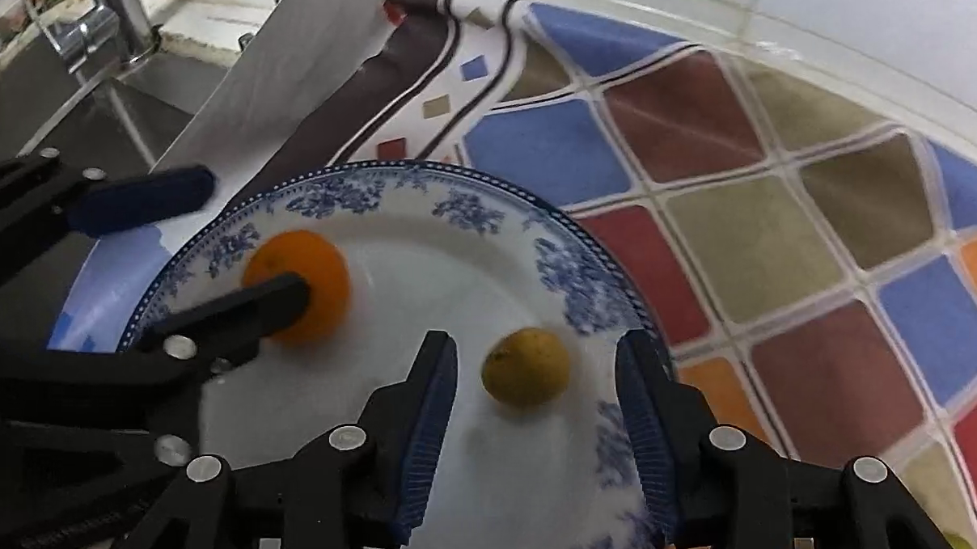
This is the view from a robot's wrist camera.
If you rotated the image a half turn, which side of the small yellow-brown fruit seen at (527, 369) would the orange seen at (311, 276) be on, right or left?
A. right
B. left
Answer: A.
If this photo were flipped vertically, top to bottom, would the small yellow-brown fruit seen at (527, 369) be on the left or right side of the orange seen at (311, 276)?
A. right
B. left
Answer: A.
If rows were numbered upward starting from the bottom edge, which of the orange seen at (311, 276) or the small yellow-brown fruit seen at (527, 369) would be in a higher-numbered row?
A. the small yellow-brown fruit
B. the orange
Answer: B.
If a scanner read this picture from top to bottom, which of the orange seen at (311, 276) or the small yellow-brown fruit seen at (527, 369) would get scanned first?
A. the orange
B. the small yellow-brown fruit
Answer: A.
